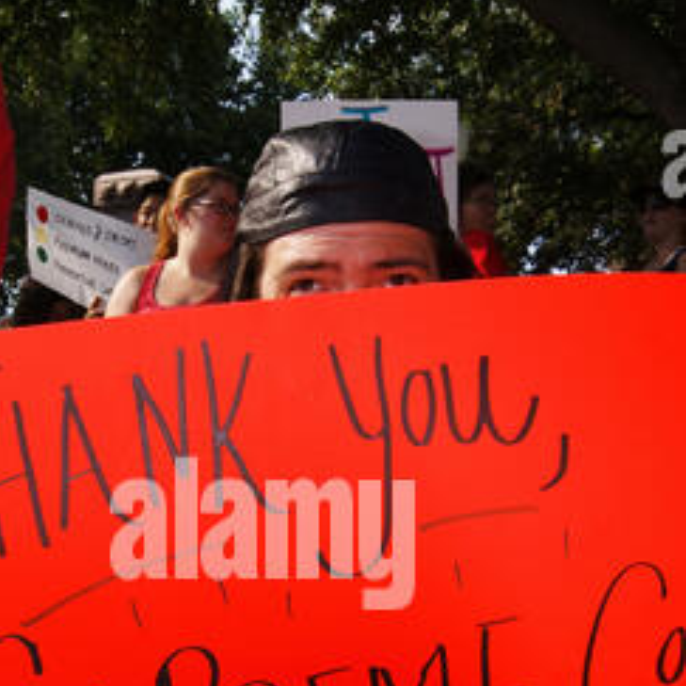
### Compute the depth of the cap on person's head at (340, 182) in camera coordinates.
A: 192 cm
B: 371 cm
C: 718 cm
A

